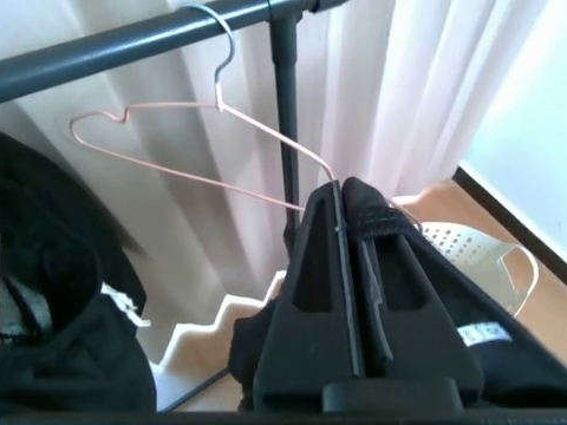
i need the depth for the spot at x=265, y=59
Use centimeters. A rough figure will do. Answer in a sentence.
The camera is separated from the spot at x=265, y=59 by 63 cm.

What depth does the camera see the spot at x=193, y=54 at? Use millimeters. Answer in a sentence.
The camera sees the spot at x=193, y=54 at a depth of 536 mm.

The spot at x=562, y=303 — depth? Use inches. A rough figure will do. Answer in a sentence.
Measured from the camera, the spot at x=562, y=303 is 51 in away.

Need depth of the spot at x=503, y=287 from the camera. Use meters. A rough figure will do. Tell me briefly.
The spot at x=503, y=287 is at a depth of 1.06 m.

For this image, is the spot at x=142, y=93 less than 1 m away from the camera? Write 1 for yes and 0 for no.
1

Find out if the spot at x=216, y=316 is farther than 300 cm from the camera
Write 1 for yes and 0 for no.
0

